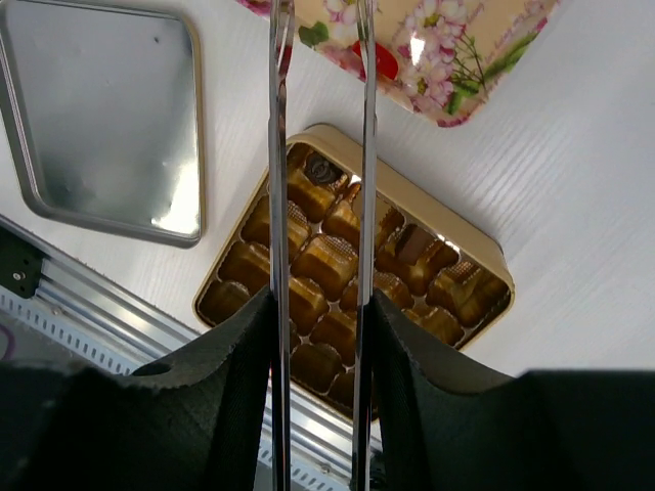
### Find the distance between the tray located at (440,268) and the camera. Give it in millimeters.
roughly 274 mm

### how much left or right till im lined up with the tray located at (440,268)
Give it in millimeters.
79 mm right

